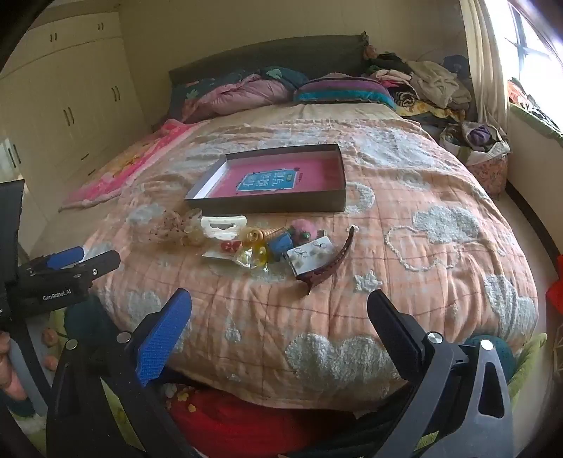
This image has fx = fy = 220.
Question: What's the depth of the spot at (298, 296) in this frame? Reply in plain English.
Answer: The depth is 25.6 cm.

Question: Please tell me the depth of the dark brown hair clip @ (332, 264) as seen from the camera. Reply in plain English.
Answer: Roughly 26.2 cm from the viewpoint.

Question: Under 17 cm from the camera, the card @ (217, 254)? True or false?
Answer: False

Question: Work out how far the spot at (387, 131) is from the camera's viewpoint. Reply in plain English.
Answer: The depth is 64.7 cm.

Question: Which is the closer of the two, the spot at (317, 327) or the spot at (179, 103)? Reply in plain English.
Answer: The spot at (317, 327) is the nearer one.

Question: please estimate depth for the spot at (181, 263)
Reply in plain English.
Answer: The depth is 32.1 cm.

